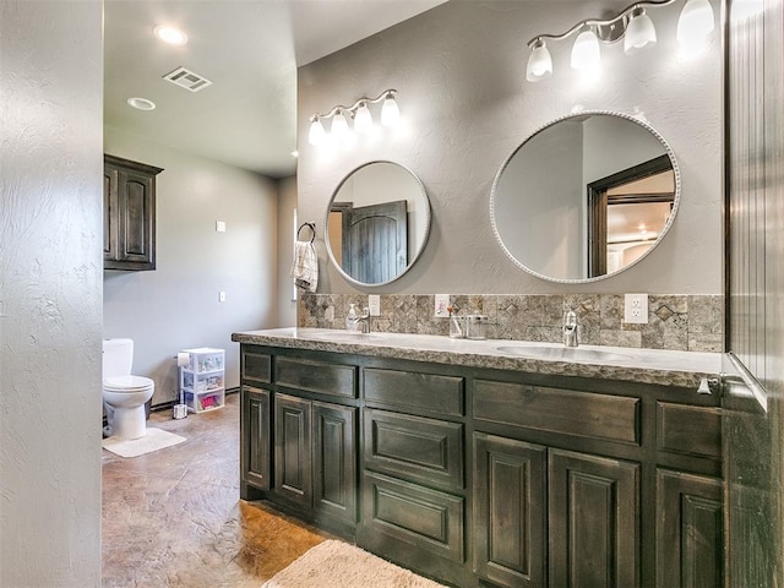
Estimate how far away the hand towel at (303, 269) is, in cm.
258.8
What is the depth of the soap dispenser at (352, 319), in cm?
240.0
